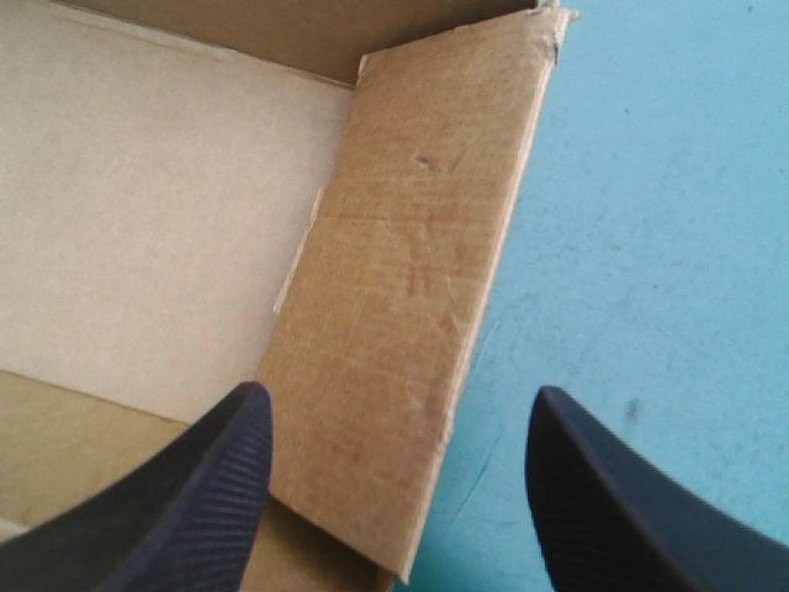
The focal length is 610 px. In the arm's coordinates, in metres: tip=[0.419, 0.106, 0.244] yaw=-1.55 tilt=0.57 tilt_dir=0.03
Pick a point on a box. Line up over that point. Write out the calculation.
Box: at (226, 216)
Spot straight below the gripper: (397, 419)
Offset right in the image ≈ -0.082 m
Offset up in the image ≈ 0.087 m
Image right, in the arm's axes = (cos(yaw), sin(yaw)) = (cos(-1.55), sin(-1.55)) = (0.021, -1.000)
Image up, in the arm's axes = (-sin(yaw), cos(yaw)) = (1.000, 0.021)
Move = offset right × image right + offset up × image up = -0.082 × (0.021, -1.000) + 0.087 × (1.000, 0.021) = (0.085, 0.084) m
Target = tip + move = (0.419, 0.106) + (0.085, 0.084) = (0.504, 0.190) m
Distance to move = √(0.085² + 0.084²) = 0.120 m
Lined up already (within 0.02 m)? 0.120 ≥ 0.02, so no
